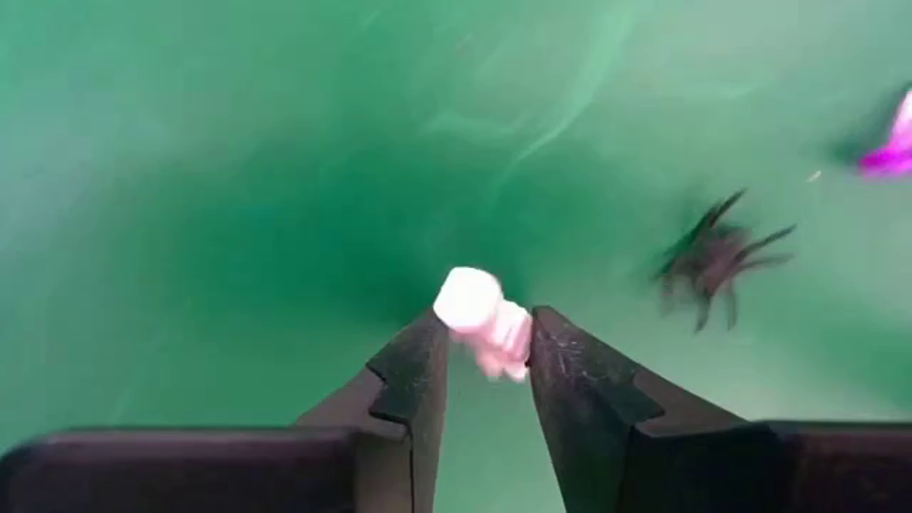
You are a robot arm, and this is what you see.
Query: If someone named the wrong side of the purple witch hat at 888,161 for the black spider at 714,250 from the camera's view, which side would the error say: right or left?
Result: right
Query: If I drag the purple witch hat at 888,161 straight toward the black spider at 714,250, which way does it move in the image, right or left?
Result: left
Query: If the screen darkens row by row starting at the top, which of the purple witch hat at 888,161 or the black spider at 714,250 goes dark first?
Result: the purple witch hat
